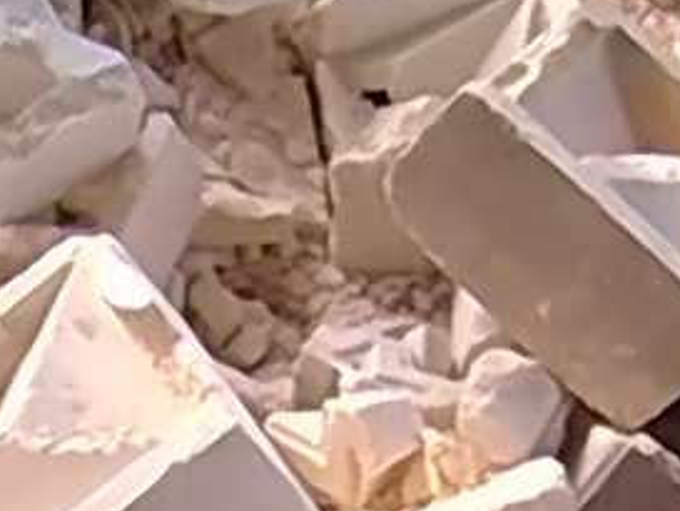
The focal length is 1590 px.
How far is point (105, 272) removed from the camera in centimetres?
85.8

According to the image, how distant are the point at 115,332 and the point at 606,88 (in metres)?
0.345

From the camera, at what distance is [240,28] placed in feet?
3.897

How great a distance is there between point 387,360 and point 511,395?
3.46 inches

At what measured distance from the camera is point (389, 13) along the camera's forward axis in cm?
115.8

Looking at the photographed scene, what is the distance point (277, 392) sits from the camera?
92.2cm

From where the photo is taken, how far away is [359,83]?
1.175 metres

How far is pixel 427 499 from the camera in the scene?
34.38 inches

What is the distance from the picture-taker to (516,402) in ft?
2.975

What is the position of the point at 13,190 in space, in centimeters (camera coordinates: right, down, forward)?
(-19.4, -3.9, 93.3)

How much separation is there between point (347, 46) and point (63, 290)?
38.9 centimetres

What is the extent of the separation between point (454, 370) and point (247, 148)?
9.51 inches

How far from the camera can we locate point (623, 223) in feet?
2.824

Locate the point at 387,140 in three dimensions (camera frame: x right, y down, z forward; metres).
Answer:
(0.031, -0.078, 1.094)

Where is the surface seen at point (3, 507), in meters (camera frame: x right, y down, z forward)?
(-0.173, 0.130, 0.801)

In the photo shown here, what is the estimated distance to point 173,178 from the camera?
3.264 feet

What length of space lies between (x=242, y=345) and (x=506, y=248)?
0.687 ft

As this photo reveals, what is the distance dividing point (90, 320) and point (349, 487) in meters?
0.168
